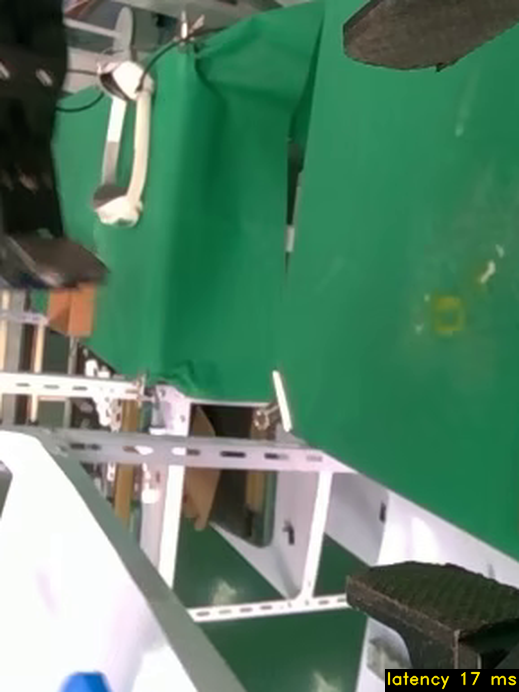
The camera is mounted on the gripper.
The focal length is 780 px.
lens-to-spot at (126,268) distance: 150 cm.
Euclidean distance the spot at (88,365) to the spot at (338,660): 106 cm.
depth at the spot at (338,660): 207 cm.
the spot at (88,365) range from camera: 168 cm.
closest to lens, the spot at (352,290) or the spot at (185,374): The spot at (352,290).
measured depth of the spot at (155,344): 136 cm.
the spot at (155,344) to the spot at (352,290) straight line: 65 cm.
